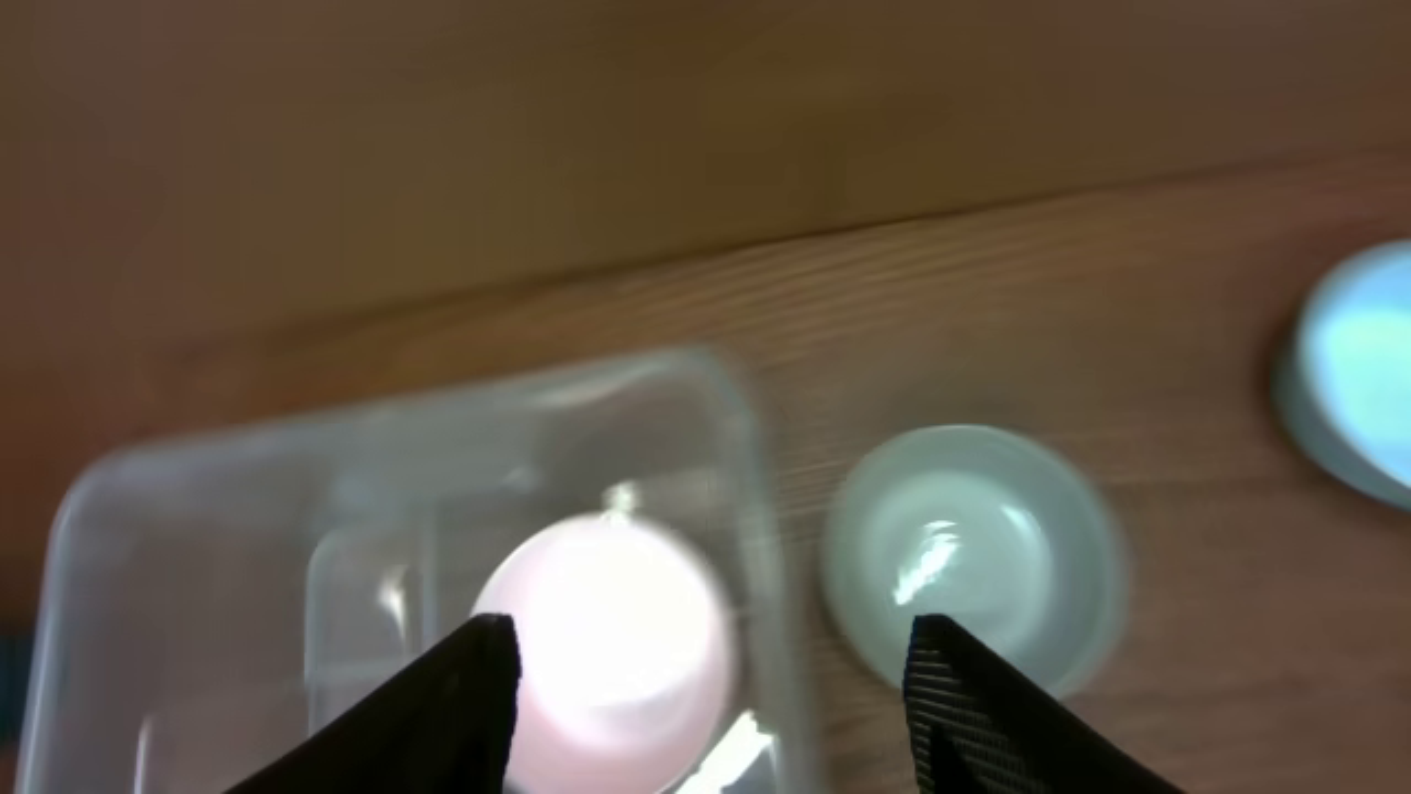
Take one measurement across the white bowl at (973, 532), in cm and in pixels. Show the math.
Physical size ≈ 14.1 cm
Edges: (823, 548), (1122, 568)
Apparent size = √((1122 − 823)² + (568 − 548)²) = 300 px
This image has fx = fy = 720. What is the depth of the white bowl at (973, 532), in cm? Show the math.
Depth = focal length × physical size / apparent size = 720 × 14.1 / 300 = 33.8 cm
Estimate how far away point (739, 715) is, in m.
0.344
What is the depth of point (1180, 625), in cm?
32.6
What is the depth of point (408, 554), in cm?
39.2
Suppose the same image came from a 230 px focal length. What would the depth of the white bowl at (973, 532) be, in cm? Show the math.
Depth = focal length × physical size / apparent size = 230 × 14.1 / 300 = 10.8 cm
